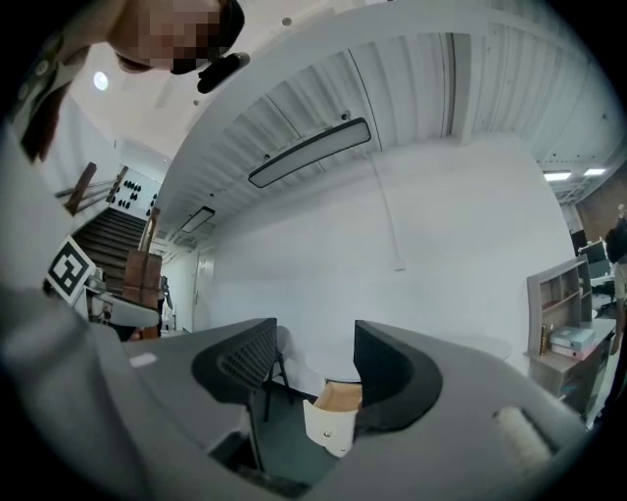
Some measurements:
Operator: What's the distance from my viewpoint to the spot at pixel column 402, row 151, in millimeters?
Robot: approx. 1268 mm
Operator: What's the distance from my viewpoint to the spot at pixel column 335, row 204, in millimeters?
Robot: approx. 1489 mm
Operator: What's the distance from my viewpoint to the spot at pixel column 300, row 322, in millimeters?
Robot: approx. 1358 mm
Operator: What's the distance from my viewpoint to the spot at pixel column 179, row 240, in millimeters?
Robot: approx. 2743 mm
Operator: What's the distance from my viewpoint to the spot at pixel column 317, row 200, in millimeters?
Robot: approx. 1614 mm
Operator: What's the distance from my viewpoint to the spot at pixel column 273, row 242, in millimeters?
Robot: approx. 1778 mm
